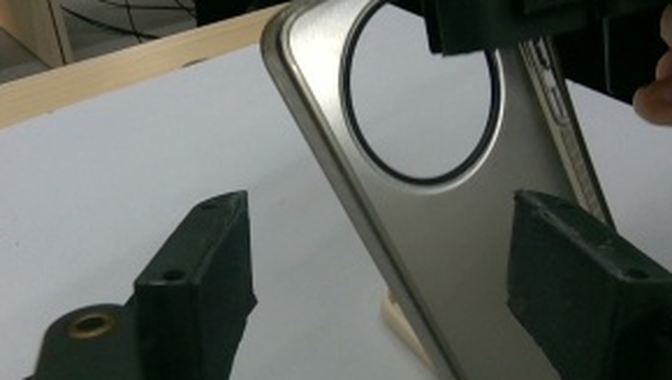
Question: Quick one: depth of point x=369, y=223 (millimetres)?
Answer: 130 millimetres

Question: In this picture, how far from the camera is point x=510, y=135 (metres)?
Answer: 0.155 metres

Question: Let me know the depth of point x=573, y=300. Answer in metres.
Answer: 0.080 metres

